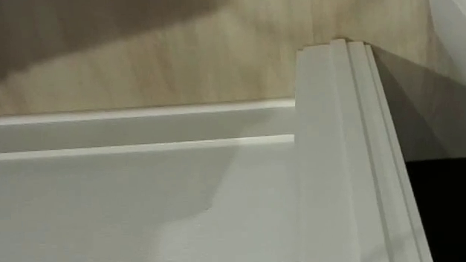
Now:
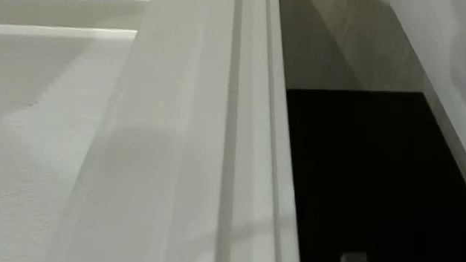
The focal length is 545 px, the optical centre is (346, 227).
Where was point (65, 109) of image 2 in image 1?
[232, 210]
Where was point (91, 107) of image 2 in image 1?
[251, 207]
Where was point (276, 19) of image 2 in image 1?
[395, 133]
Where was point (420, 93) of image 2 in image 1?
out of view
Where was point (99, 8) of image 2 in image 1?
[236, 119]
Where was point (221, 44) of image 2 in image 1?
[363, 164]
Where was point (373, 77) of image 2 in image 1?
[459, 146]
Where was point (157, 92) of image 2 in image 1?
[329, 210]
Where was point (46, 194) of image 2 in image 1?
out of view
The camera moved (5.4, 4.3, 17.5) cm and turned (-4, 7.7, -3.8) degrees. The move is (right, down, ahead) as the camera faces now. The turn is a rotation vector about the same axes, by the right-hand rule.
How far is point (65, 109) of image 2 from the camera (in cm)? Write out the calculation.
Match in image 1: (232, 210)
Lens distortion: small
Without the rotation = (232, 210) rotated by (4, -7.7, 3.8) degrees = (155, 160)
Parallax in x = 155 - 65 = 90 px
Pixels from centre = 155 - 346 = -191 px
Depth = (focal length * move right - pixels from centre * move ahead) / parallax = (545 * 5.4 - (-191) * 17.5) / 90 = (2943 - (-3342.5)) / 90 = 6285.5 / 90 = 69.8 cm
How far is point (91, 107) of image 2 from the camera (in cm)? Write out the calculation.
Match in image 1: (251, 207)
Lens distortion: small
Without the rotation = (251, 207) rotated by (4, -7.7, 3.8) degrees = (175, 158)
Parallax in x = 175 - 91 = 84 px
Pixels from centre = 175 - 346 = -171 px
Depth = (focal length * move right - pixels from centre * move ahead) / parallax = (545 * 5.4 - (-171) * 17.5) / 84 = (2943 - (-2992.5)) / 84 = 5935.5 / 84 = 70.7 cm
